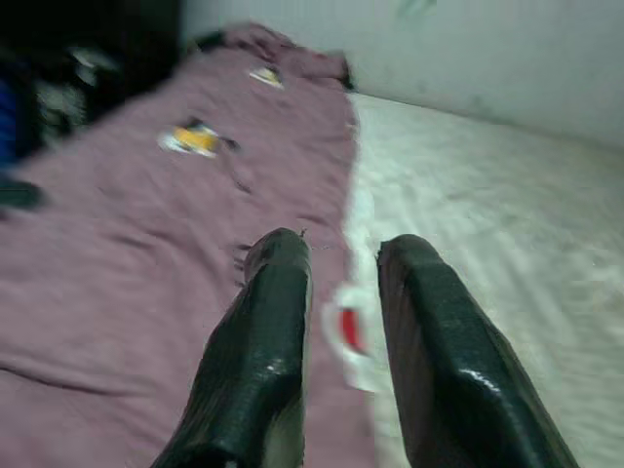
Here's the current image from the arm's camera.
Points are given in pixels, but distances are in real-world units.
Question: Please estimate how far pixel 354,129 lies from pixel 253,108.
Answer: Measured point to point, pixel 354,129 and pixel 253,108 are 22.2 cm apart.

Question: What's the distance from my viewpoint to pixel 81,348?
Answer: The distance between the lens and pixel 81,348 is 26.3 cm.

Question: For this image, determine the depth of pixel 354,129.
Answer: The distance between the camera and pixel 354,129 comes out to 86.8 cm.

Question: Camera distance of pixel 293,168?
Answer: The camera is separated from pixel 293,168 by 61.3 cm.

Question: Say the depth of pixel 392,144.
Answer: Measured from the camera, pixel 392,144 is 91.9 cm away.

